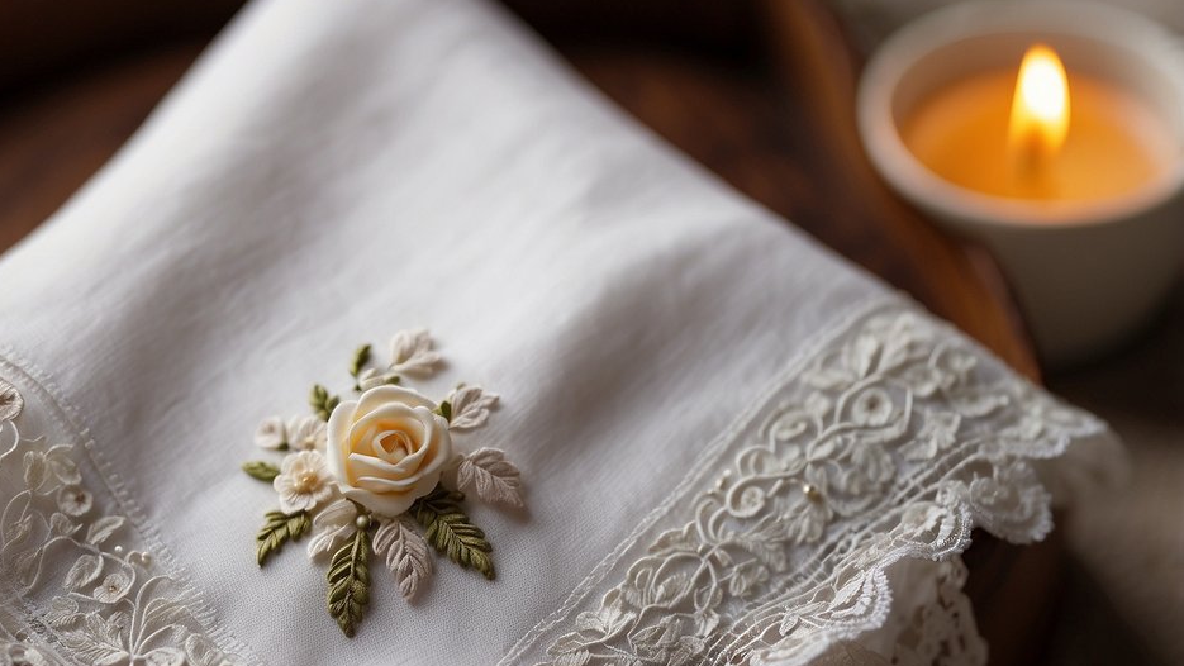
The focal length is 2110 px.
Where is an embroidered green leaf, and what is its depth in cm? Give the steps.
Location: (348, 583)
Edges: (342, 632), (360, 528)
Span in pixels = sqrt((360 - 342)^2 + (632 - 528)^2) = 106 px
True span: about 1.5 cm
Depth = focal length * true span / span in pixels = 2110 * 1.5 / 106 = 29.9 cm
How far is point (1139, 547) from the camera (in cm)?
38.3
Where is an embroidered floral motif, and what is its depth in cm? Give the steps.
Location: (383, 477)
Edges: (318, 559), (460, 386)
Span in pixels = sqrt((460 - 318)^2 + (559 - 386)^2) = 224 px
True span: about 3.3 cm
Depth = focal length * true span / span in pixels = 2110 * 3.3 / 224 = 31.1 cm
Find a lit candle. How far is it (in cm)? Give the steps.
Location: (1040, 134)
Edges: (902, 122), (1175, 147)
Span in pixels = sqrt((1175 - 902)^2 + (147 - 122)^2) = 274 px
True span: about 5.4 cm
Depth = focal length * true span / span in pixels = 2110 * 5.4 / 274 = 41.6 cm
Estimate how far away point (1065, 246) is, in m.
0.384
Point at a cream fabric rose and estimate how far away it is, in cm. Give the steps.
Location: (388, 448)
Edges: (358, 503), (418, 393)
Span in pixels = sqrt((418 - 358)^2 + (503 - 393)^2) = 125 px
True span: about 1.8 cm
Depth = focal length * true span / span in pixels = 2110 * 1.8 / 125 = 30.4 cm
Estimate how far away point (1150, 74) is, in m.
0.413
